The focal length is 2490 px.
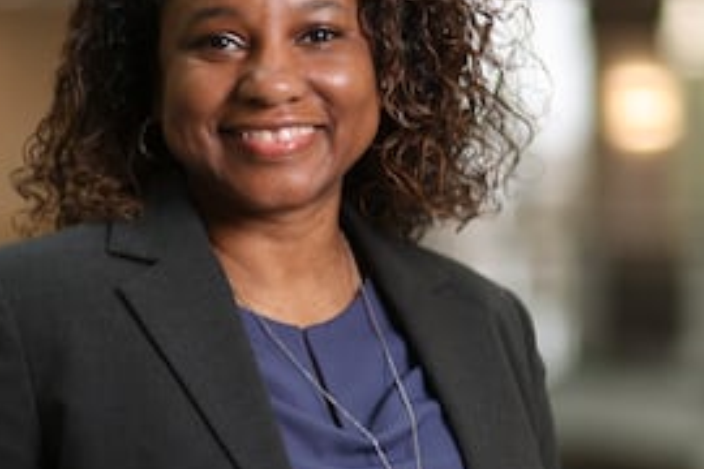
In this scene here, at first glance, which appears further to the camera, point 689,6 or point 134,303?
point 689,6

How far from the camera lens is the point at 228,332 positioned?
2052 millimetres

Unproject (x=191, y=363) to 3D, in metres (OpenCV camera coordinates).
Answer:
(-0.13, 0.10, 2.02)

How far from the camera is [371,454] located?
2076mm

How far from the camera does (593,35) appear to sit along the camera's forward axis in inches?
862

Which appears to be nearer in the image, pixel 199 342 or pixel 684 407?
pixel 199 342

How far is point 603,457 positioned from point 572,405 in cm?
64

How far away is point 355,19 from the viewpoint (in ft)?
7.04

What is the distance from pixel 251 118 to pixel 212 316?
17 centimetres

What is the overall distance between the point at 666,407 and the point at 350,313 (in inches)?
562

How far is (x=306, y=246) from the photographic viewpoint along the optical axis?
7.16ft

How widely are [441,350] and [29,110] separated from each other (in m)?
18.5

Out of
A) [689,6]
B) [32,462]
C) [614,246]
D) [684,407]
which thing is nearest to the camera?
[32,462]

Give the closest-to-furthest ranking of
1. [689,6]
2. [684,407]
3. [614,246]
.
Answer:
1. [684,407]
2. [614,246]
3. [689,6]

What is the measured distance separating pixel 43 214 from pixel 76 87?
0.43 feet

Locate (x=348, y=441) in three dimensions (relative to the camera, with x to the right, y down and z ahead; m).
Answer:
(0.00, 0.17, 2.07)

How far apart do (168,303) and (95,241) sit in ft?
0.32

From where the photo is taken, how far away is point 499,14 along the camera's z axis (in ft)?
7.75

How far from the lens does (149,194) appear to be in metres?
2.17

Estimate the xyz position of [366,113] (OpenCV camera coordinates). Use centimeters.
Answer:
(1, -11, 216)

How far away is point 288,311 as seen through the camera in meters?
2.16

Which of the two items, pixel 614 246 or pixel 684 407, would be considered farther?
pixel 614 246

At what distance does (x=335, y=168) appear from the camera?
84.7 inches
